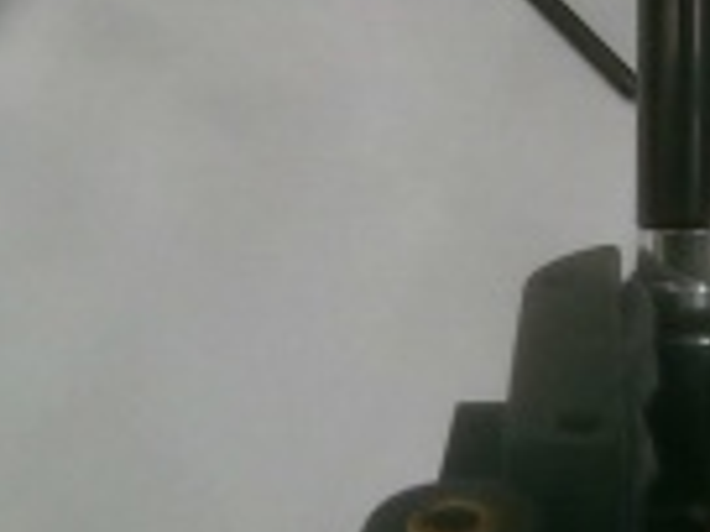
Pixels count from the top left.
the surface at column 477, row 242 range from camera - 0.240 m
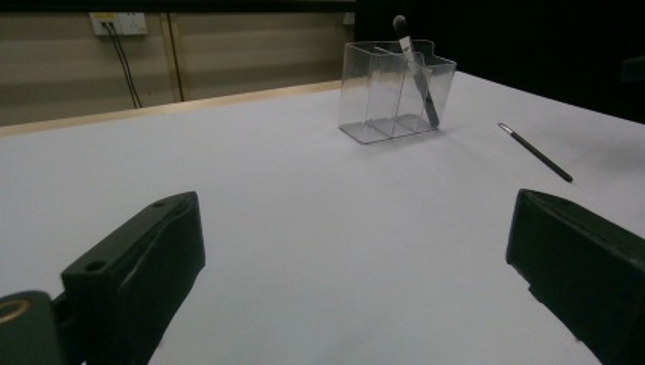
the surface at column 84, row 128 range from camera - 0.369 m
